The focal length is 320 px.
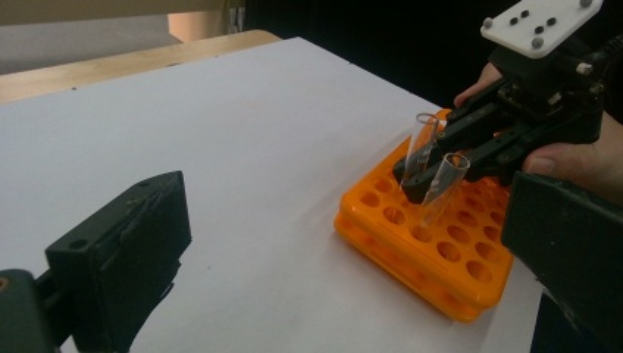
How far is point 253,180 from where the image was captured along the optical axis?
0.309m

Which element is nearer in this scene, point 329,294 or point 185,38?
point 329,294

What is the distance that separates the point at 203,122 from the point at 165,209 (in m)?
0.307

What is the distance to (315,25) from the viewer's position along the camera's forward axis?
1344 millimetres

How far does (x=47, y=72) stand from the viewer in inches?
16.10

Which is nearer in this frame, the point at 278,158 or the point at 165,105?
the point at 278,158

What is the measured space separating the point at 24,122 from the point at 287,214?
10.65 inches

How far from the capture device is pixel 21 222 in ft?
0.754

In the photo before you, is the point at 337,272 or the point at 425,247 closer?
the point at 425,247

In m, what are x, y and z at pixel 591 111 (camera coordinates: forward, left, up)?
(0.195, -0.173, 0.040)

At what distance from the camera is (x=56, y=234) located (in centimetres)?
22.8

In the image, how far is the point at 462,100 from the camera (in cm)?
26.0

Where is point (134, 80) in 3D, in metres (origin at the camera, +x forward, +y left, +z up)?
(0.398, 0.222, 0.121)

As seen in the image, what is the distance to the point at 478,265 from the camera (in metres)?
0.222

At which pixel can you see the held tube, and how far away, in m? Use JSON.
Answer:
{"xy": [425, 143], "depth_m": 0.221}

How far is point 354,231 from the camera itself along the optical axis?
253mm

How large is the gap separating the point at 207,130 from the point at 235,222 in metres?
0.134

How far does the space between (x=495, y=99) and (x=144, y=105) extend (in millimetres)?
356
